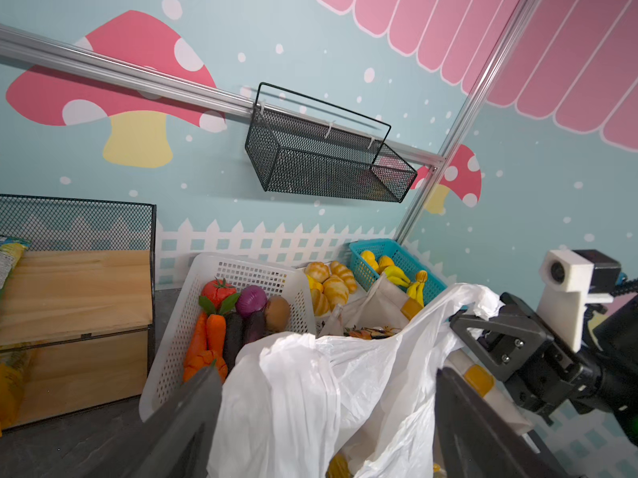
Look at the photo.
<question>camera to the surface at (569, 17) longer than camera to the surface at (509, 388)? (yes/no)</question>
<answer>Yes.</answer>
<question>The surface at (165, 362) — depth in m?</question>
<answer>0.417 m.</answer>
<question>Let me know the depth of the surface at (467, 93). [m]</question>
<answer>0.813 m.</answer>
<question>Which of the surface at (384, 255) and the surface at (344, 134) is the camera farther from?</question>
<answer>The surface at (384, 255).</answer>
